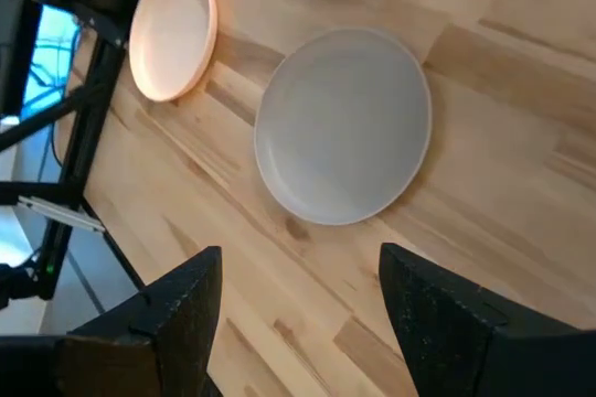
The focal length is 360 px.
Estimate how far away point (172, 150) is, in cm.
52.9
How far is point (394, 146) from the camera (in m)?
0.325
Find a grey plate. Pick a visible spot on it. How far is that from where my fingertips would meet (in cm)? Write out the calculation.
Where the fingertips would meet: at (302, 260), depth ≈ 10.9 cm
Grey plate: at (342, 121), depth ≈ 35.7 cm
Forward = object depth - fingertip depth = 35.7 - 10.9 = 24.8 cm
Right of the fingertips ≈ 6.4 cm
Down from the fingertips ≈ -9.6 cm
Distance = √(forward² + right² + down²) = √(24.8² + 6.4² + (-9.6)²) = 27.4 cm
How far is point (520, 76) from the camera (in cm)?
26.6
